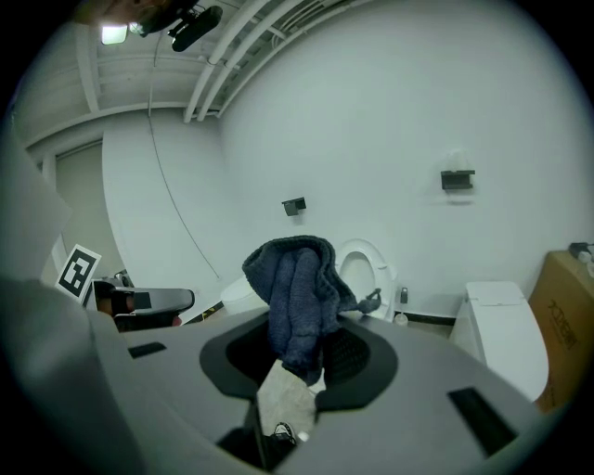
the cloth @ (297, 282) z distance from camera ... 9.2 centimetres.
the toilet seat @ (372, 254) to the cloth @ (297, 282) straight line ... 65.2 centimetres.
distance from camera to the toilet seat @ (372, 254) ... 63.4 centimetres.
